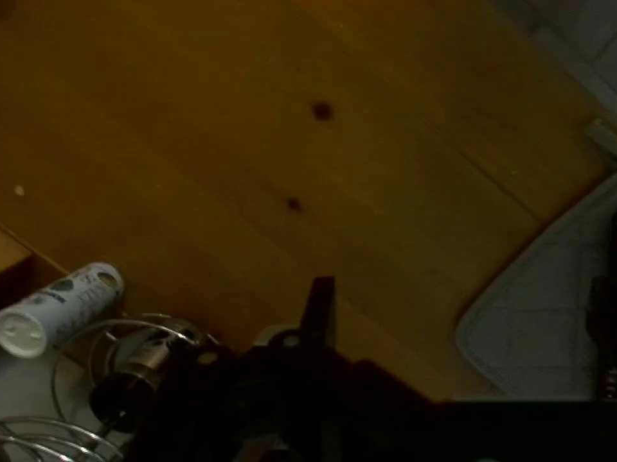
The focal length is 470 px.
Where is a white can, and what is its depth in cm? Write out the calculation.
Location: (37, 323)
Endpoints: (47, 286), (72, 334)
Size in pixels = √((72 − 47)² + (334 − 286)²) = 54 px
Physical size ≈ 4.2 cm
Distance = focal length × physical size / size in pixels = 470 × 4.2 / 54 = 36.6 cm
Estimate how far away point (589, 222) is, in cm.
33.7
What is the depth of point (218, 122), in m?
0.356
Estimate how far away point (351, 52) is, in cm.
32.6
